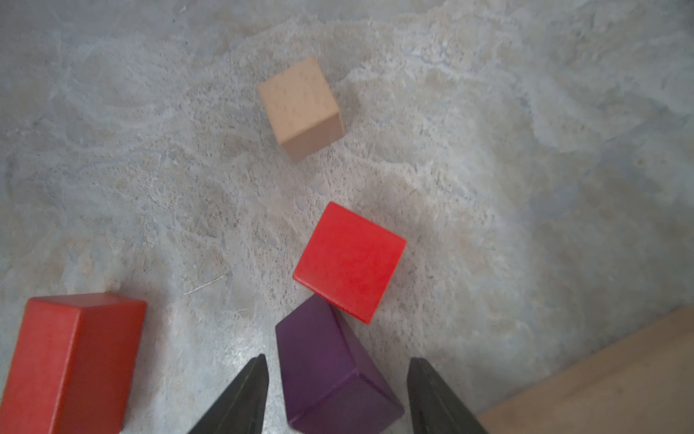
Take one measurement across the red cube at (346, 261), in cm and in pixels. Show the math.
Real size: about 3.1 cm
Opposite edges: (308, 242), (388, 282)
Size in the image = sqrt((388 - 308)^2 + (282 - 242)^2) = 89 px
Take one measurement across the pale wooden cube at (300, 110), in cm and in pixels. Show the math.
Real size: about 3.0 cm
Opposite edges: (270, 124), (333, 95)
Size in the image = sqrt((333 - 270)^2 + (124 - 95)^2) = 69 px
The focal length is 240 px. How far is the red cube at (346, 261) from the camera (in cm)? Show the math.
Distance from the camera = focal length * real size / size in the image = 240 * 3.1 / 89 = 8.4 cm
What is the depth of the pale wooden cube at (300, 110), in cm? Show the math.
Distance from the camera = focal length * real size / size in the image = 240 * 3.0 / 69 = 10.4 cm
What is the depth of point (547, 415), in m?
0.081
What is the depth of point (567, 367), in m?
0.092
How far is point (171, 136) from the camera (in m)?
0.139
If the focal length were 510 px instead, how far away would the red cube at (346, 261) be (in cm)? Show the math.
Distance from the camera = focal length * real size / size in the image = 510 * 3.1 / 89 = 17.8 cm
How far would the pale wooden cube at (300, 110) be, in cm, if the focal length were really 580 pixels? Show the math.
Distance from the camera = focal length * real size / size in the image = 580 * 3.0 / 69 = 25.2 cm
